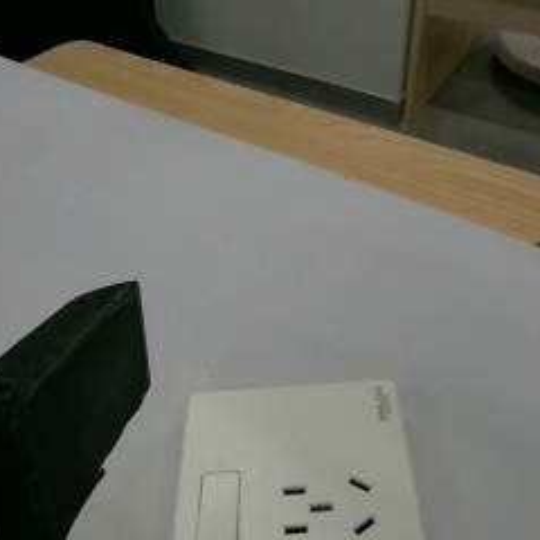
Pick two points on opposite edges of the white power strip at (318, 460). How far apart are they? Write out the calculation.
Actual size ≈ 8.3 cm
Edge pixels: (183, 460), (408, 460)
Apparent size = 408 − 183 = 225 px
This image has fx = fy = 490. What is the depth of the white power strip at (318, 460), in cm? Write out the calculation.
Depth = focal length × actual size / apparent size = 490 × 8.3 / 225 = 18.1 cm
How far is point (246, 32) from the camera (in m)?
1.533
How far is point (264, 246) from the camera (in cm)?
28.9
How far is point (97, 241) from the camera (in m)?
0.295
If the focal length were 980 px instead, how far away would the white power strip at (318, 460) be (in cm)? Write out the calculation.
Depth = focal length × actual size / apparent size = 980 × 8.3 / 225 = 36.2 cm
